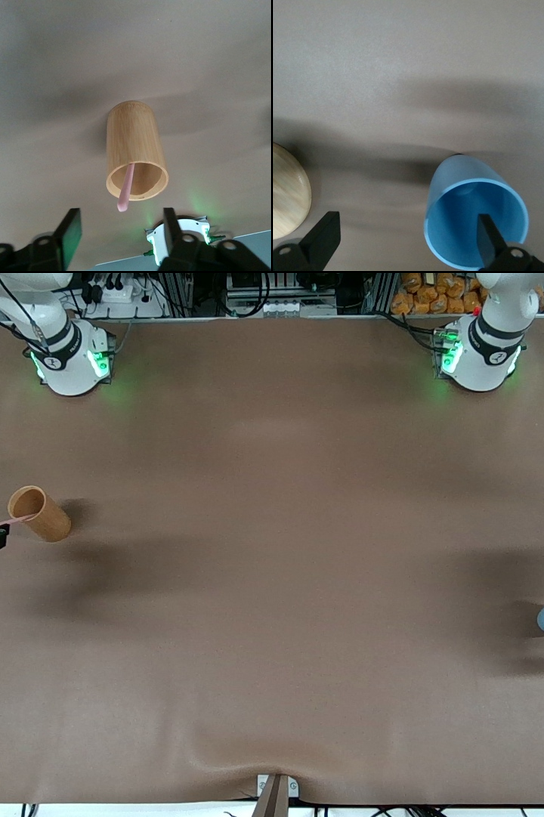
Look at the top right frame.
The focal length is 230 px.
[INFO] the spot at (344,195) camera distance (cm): 29.1
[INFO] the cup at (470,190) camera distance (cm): 27.4
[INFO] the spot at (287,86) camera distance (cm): 26.8
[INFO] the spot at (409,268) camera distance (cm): 30.6
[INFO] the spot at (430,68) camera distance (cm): 25.0
